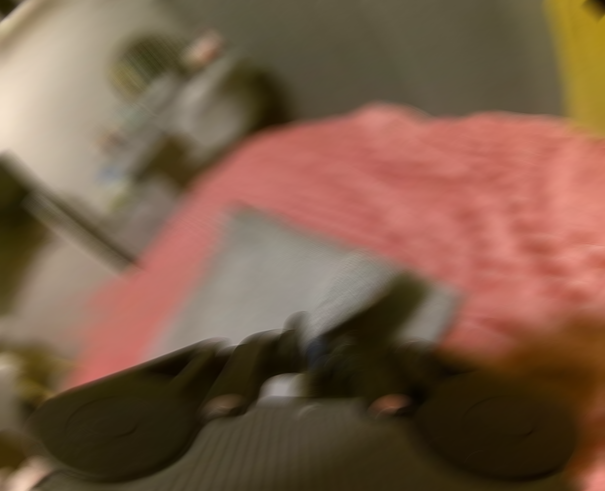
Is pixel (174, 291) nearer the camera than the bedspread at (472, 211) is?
no
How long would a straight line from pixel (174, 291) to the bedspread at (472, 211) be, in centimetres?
around 36.2 centimeters
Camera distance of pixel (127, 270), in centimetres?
around 141.8 centimeters
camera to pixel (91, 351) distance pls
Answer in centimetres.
around 47.9 centimeters
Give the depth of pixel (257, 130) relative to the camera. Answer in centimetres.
around 133.0 centimeters
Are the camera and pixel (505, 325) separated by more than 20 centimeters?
no
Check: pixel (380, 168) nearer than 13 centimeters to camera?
no
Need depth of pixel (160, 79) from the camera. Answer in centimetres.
around 134.0 centimeters
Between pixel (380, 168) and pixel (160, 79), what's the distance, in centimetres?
around 178.4 centimeters
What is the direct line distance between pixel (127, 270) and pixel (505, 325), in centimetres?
around 173.2 centimeters
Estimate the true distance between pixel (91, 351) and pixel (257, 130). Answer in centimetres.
around 122.8 centimeters
